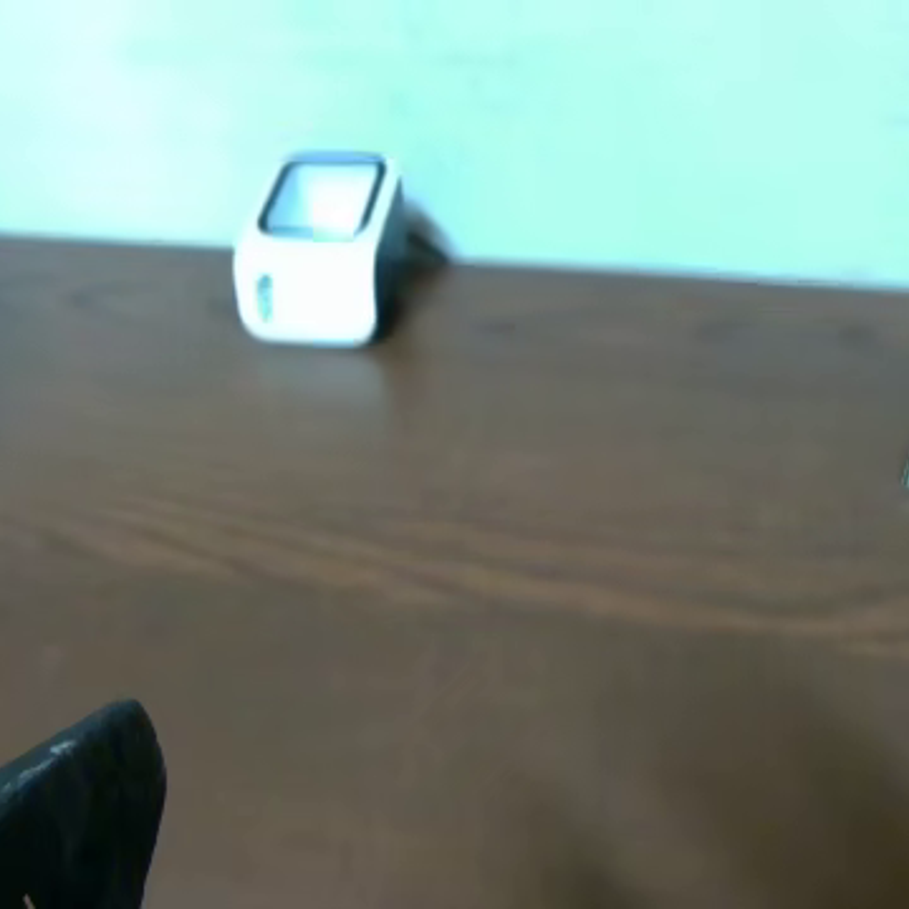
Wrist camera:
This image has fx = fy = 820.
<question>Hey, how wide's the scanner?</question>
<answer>0.089 m.</answer>
